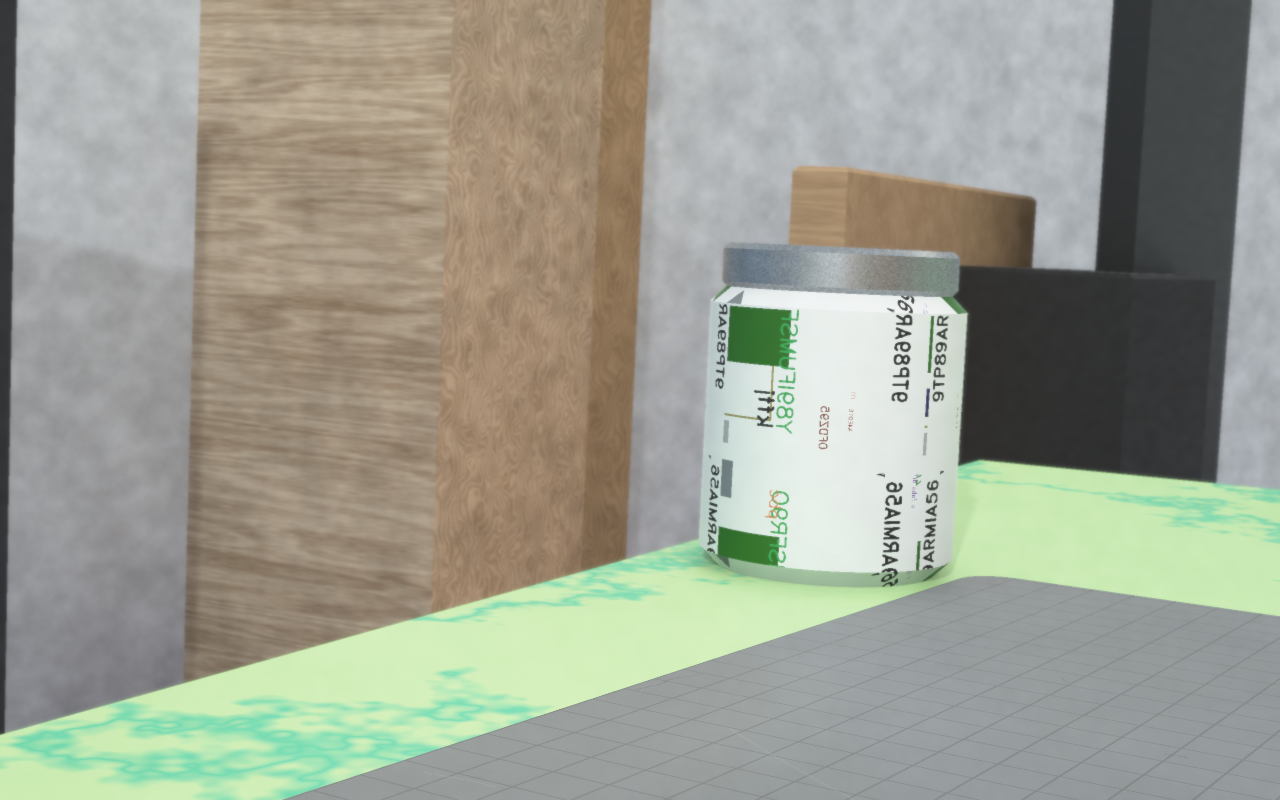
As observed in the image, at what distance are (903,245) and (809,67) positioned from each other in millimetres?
1670

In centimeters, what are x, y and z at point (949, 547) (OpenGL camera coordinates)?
(10.4, -4.9, -61.5)

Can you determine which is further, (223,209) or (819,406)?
(223,209)

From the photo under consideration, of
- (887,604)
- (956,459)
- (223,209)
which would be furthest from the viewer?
(223,209)

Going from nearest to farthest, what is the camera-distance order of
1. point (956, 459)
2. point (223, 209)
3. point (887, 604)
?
point (887, 604)
point (956, 459)
point (223, 209)

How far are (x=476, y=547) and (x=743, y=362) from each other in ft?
4.098

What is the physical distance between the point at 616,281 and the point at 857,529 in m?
2.424

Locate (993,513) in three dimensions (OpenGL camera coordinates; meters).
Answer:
(0.151, -0.048, -0.783)

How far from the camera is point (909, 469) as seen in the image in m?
0.592

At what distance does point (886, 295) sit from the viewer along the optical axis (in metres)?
0.588

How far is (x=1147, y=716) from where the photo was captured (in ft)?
1.445

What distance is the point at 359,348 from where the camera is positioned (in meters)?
1.778

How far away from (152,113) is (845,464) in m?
2.297

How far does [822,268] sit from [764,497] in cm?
7.6

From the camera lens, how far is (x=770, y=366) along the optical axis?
59.1cm

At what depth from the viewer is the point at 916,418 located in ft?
1.940

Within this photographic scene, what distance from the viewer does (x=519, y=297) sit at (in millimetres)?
1856

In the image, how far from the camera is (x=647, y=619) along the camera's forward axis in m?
0.530

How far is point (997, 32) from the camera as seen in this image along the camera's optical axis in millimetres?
3329

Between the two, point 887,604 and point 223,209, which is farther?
point 223,209

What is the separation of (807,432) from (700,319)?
2543 millimetres

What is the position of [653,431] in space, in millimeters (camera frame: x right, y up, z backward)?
(23, -53, -3107)
